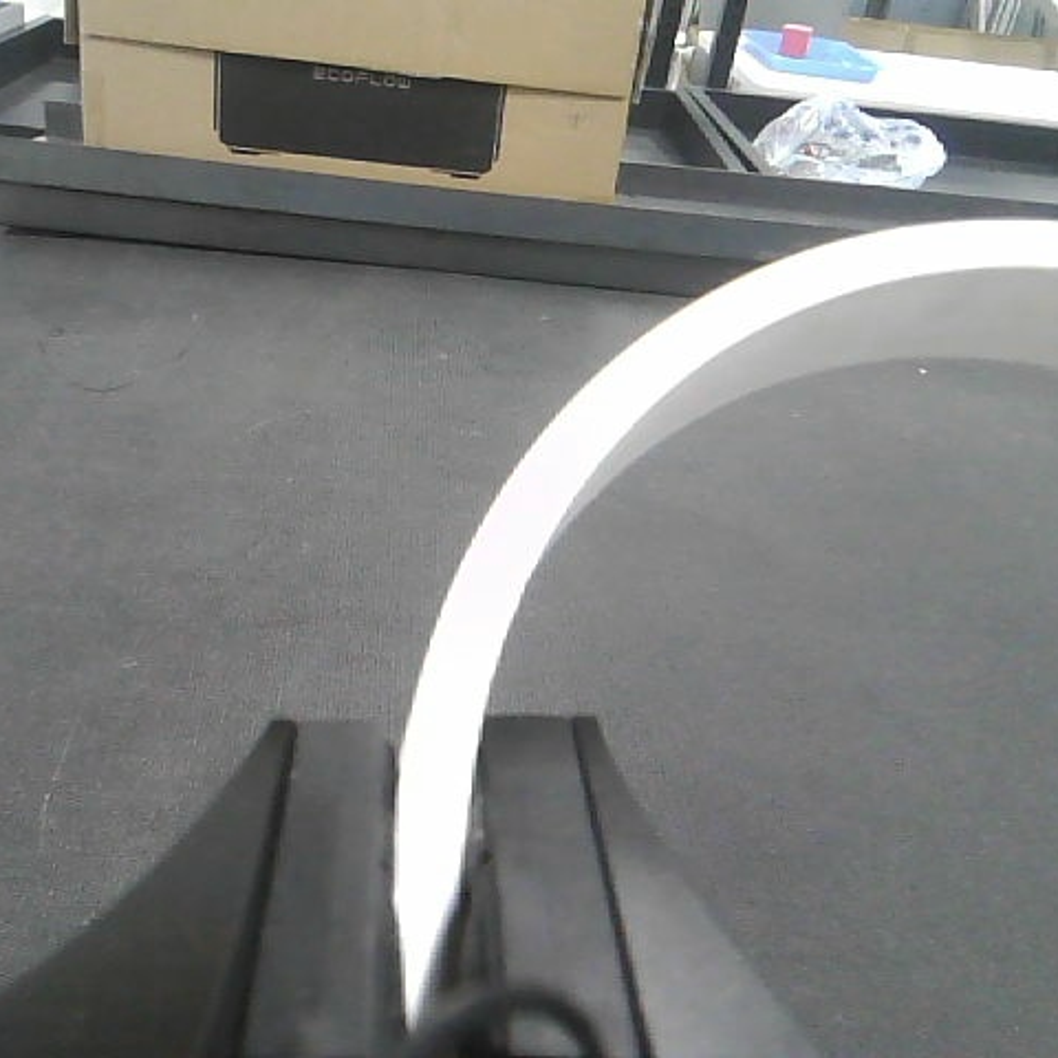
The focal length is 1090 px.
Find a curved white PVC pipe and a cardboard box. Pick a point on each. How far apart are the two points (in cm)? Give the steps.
Curved white PVC pipe: at (1012, 292), depth ≈ 14.5 cm
Cardboard box: at (483, 100), depth ≈ 93.0 cm
Difference in the image plane ≈ 29.7 cm
Depth difference = 93.0 − 14.5 = 78.5 cm
Distance = √(difference in the image plane² + depth difference²) = √(29.7² + 78.5²) = 83.9 cm
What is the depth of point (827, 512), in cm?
70.0
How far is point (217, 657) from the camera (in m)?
0.53
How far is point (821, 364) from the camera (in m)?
0.15
